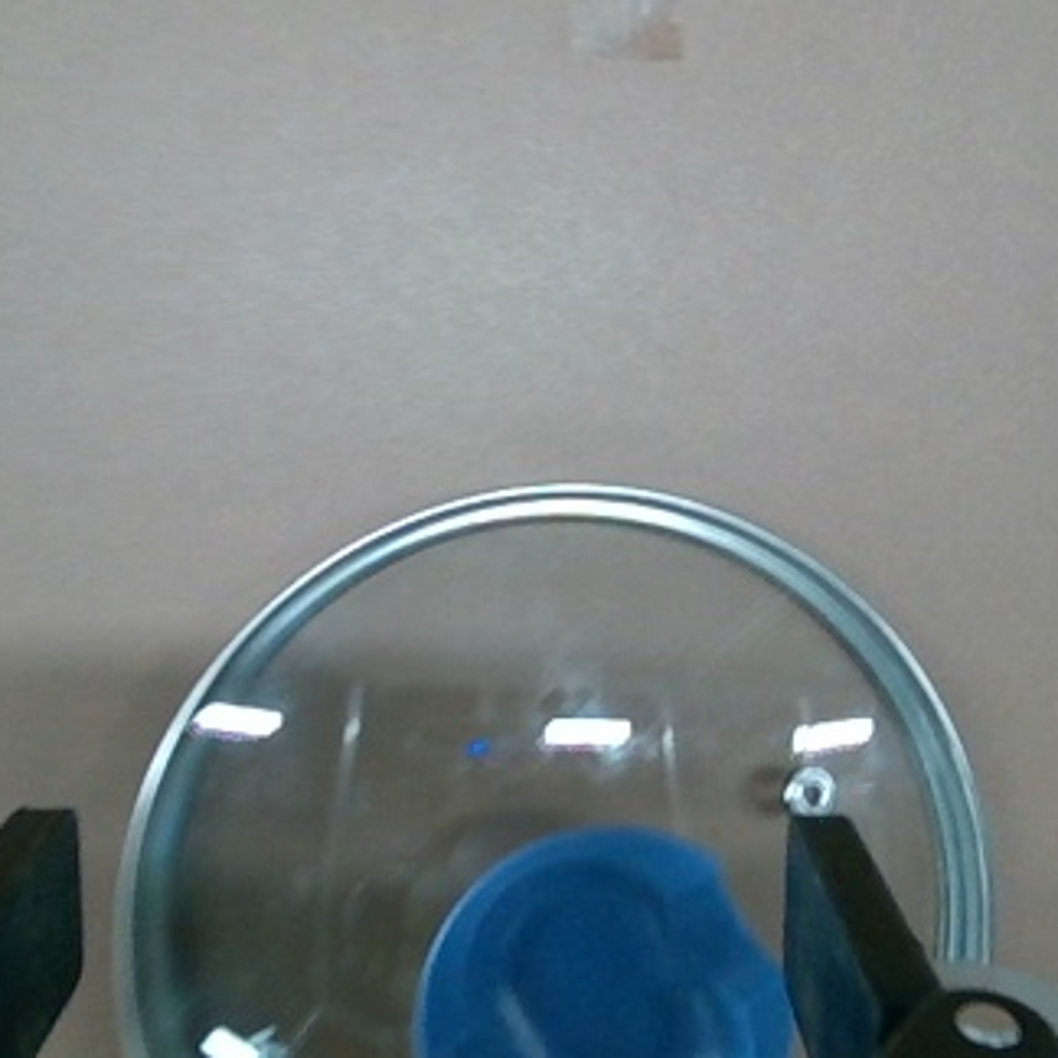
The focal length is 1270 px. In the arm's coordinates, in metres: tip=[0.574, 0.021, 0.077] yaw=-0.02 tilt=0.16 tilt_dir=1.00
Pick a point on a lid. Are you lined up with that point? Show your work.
Lid: at (442, 648)
Spot straight below the gripper: (428, 704)
Error right in the picture: about 0.003 m
Error up in the picture: about 0.011 m
Picture right, in the arm's axes = (cos(yaw), sin(yaw)) = (cos(-0.02), sin(-0.02)) = (1.000, -0.020)
Picture up, in the arm's axes = (-sin(yaw), cos(yaw)) = (0.020, 1.000)
Move = error right * picture right + error up * picture up = 0.003 * (1.000, -0.020) + 0.011 * (0.020, 1.000) = (0.003, 0.011) m
Goal = tip + move = (0.574, 0.021) + (0.003, 0.011) = (0.577, 0.032) m
Length of the move = sqrt(0.003^2 + 0.011^2) = 0.011 m
Lined up (within 0.02 m)? 0.011 < 0.02, so yes
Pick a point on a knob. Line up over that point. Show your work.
Knob: at (605, 1010)
Spot straight below the gripper: (428, 704)
Error right in the picture: about 0.027 m
Error up in the picture: about -0.038 m
Picture right, in the arm's axes = (cos(yaw), sin(yaw)) = (cos(-0.02), sin(-0.02)) = (1.000, -0.020)
Picture up, in the arm's axes = (-sin(yaw), cos(yaw)) = (0.020, 1.000)
Move = error right * picture right + error up * picture up = 0.027 * (1.000, -0.020) + (-0.038) * (0.020, 1.000) = (0.026, -0.039) m
Goal = tip + move = (0.574, 0.021) + (0.026, -0.039) = (0.600, -0.018) m
Length of the move = sqrt(0.026^2 + (-0.039)^2) = 0.047 m
Lined up already (within 0.02 m)? 0.047 >= 0.02, so no
